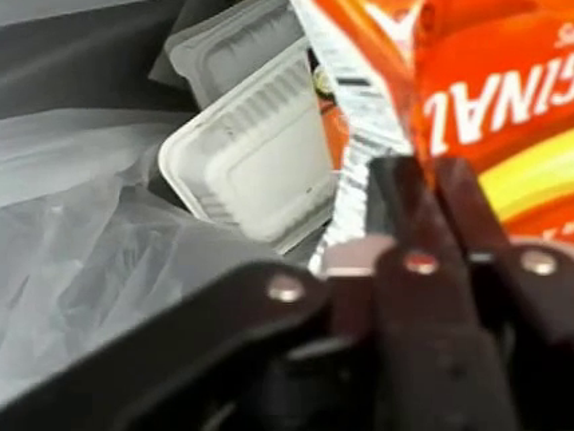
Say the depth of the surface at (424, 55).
0.164 m
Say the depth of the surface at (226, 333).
0.112 m
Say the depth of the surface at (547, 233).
0.185 m
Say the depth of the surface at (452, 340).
0.106 m
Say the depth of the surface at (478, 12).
0.164 m
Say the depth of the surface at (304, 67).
0.864 m
